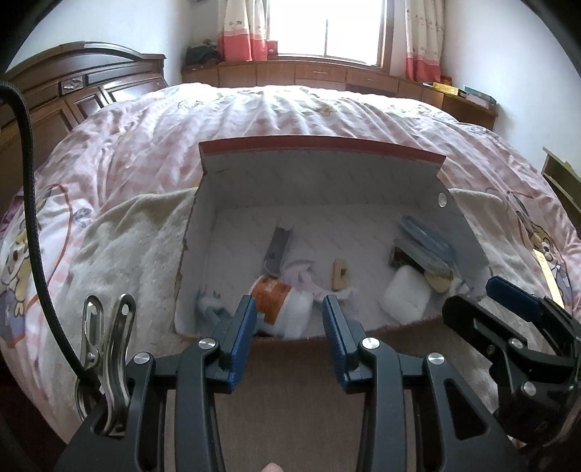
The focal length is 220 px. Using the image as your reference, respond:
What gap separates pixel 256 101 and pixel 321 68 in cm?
188.1

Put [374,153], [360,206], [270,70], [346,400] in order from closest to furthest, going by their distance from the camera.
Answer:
[346,400]
[374,153]
[360,206]
[270,70]

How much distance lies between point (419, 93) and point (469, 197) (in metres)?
2.462

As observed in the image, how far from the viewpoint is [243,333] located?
89 millimetres

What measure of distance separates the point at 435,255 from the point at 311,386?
6.77 inches

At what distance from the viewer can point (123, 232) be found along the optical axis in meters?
0.231

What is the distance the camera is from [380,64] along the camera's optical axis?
6.278ft

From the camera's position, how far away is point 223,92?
89.7 cm

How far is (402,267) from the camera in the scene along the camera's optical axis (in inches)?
7.71

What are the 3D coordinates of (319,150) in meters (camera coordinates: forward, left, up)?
(0.206, -0.028, 0.093)

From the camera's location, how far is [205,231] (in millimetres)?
213

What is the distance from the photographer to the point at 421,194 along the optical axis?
0.257 metres

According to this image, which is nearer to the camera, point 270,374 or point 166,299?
point 270,374

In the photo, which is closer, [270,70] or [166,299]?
[166,299]

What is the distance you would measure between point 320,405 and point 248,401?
5.6 centimetres

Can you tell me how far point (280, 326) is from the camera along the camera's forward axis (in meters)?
0.142

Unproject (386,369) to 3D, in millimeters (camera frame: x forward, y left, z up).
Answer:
(62, -32, -42)
